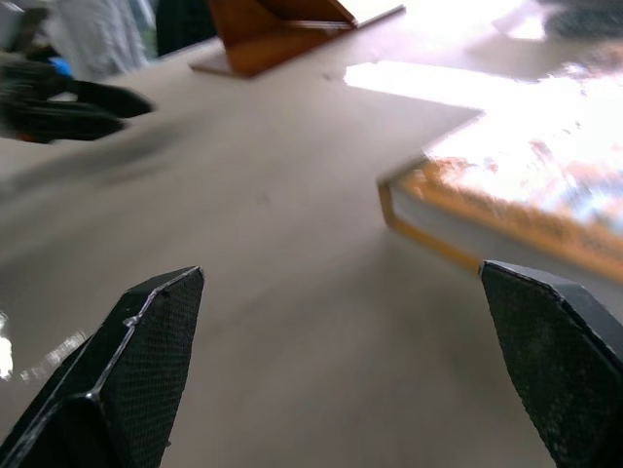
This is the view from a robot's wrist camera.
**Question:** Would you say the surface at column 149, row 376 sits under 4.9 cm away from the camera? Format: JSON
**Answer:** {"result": false}

